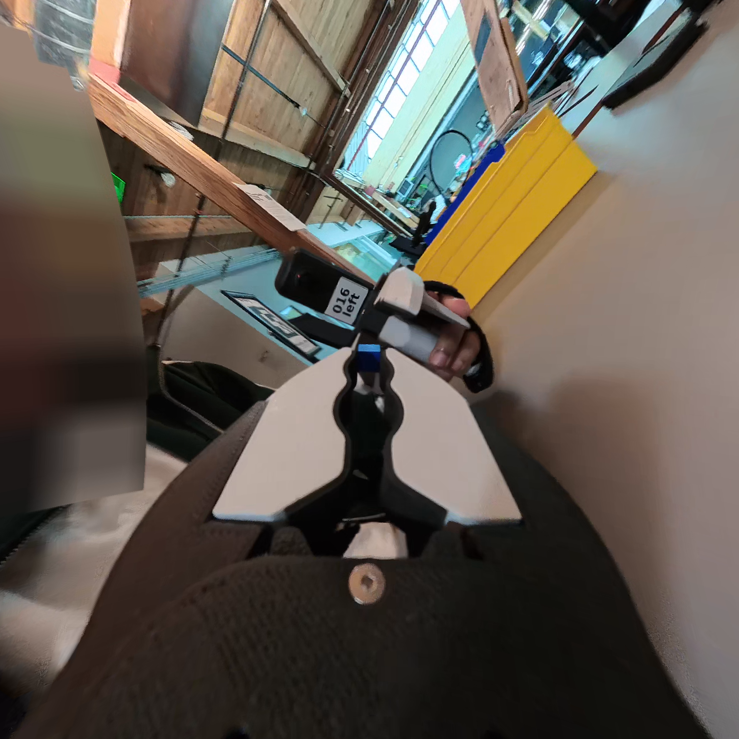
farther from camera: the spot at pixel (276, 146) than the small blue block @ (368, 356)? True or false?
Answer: true
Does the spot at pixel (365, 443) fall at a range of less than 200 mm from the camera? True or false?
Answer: false
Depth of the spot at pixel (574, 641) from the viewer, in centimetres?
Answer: 4 cm
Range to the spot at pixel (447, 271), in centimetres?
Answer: 45 cm
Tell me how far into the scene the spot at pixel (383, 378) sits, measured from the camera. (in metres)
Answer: 0.12 m
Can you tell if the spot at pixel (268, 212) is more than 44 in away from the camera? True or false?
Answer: true
